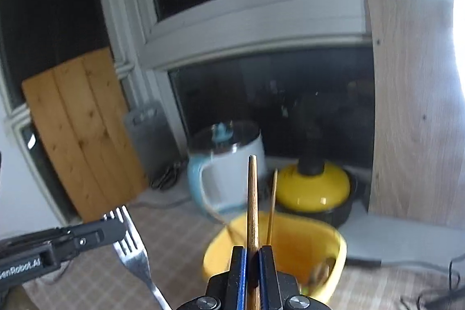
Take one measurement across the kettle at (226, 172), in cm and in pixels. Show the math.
Real size: about 19.1 cm
Opposite edges: (220, 122), (232, 209)
Size in the image = sqrt((232 - 220)^2 + (209 - 122)^2) = 88 px
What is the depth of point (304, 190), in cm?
42.2
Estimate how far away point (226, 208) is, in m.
0.552
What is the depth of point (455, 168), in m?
0.334
